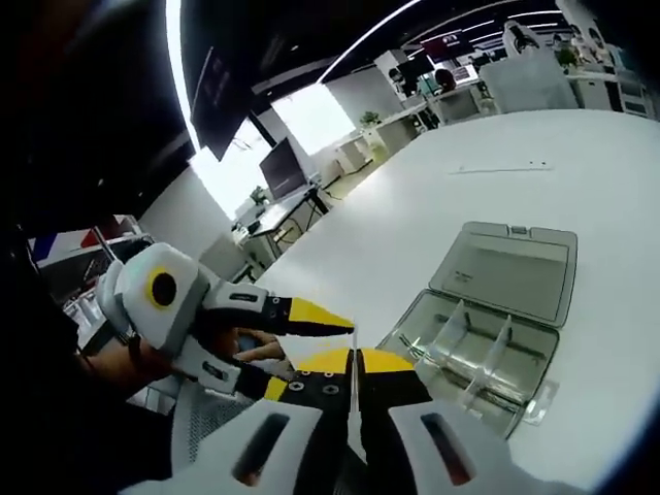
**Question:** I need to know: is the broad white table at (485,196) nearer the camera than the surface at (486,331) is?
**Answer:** no

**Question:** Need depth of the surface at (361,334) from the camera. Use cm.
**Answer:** That's 29.7 cm.

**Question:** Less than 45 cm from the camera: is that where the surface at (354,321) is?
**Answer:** yes

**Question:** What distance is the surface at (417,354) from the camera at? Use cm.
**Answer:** I'd say 22.1 cm.

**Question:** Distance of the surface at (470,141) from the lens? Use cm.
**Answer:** Depth: 61.3 cm.

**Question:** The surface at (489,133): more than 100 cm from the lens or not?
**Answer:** no

